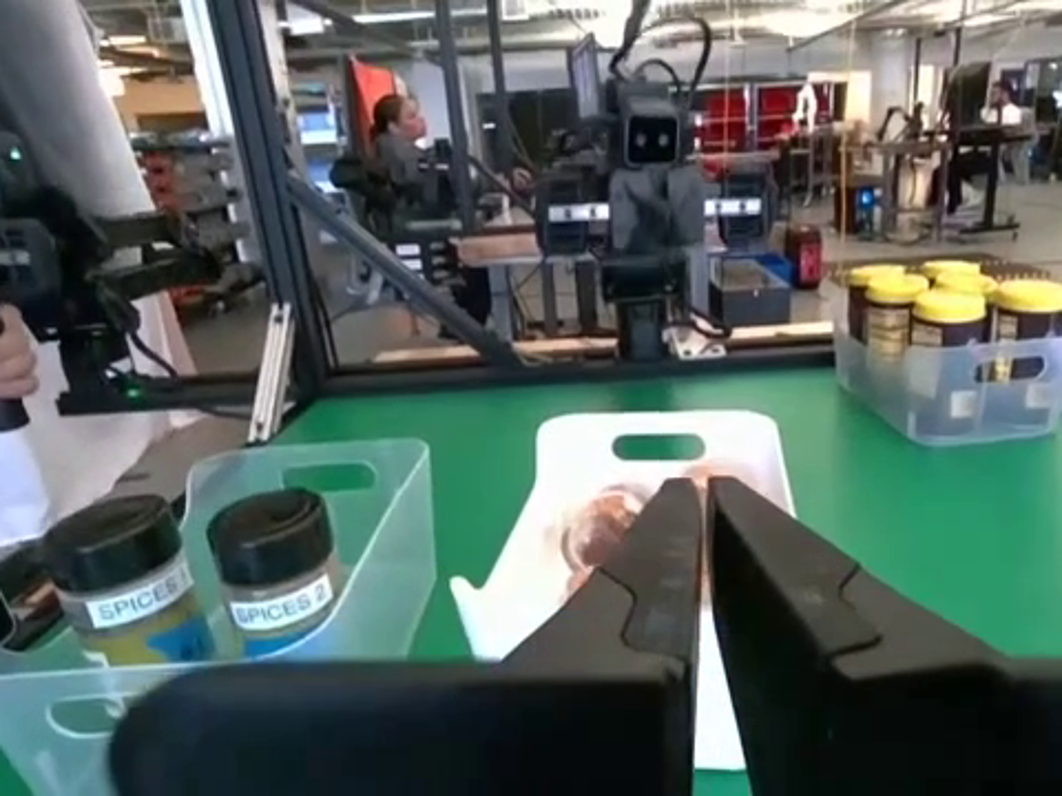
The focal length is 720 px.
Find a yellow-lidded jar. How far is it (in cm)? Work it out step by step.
Position in the image: (892, 290)
Endpoints: (875, 354), (901, 274)
Span in pixels = √((901 - 875)² + (354 - 274)²) = 84 px
True span ≈ 7.3 cm
Depth = focal length × true span / span in pixels = 720 × 7.3 / 84 = 62.6 cm
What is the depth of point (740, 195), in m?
0.587
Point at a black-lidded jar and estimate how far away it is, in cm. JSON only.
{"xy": [266, 533], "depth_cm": 26.6}
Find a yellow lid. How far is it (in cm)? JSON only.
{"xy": [945, 306], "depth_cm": 52.5}
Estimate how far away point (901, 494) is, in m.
0.487
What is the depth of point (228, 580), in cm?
26.7
